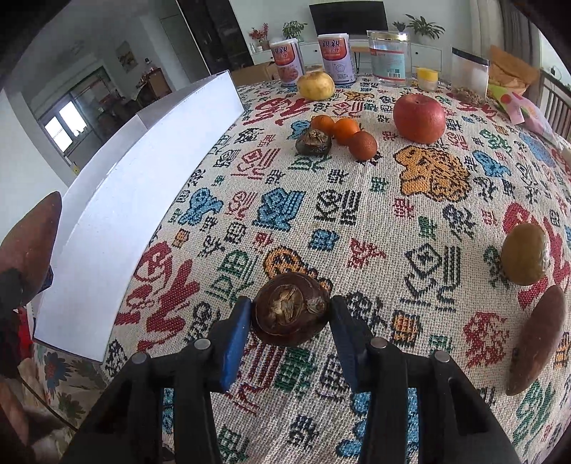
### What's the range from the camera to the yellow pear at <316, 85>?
around 0.292 m

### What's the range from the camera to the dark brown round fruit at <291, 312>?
around 0.104 m

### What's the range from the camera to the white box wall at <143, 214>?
around 0.217 m

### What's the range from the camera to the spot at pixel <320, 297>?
around 0.109 m

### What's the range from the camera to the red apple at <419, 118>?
around 0.175 m

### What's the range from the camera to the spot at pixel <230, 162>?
around 0.271 m

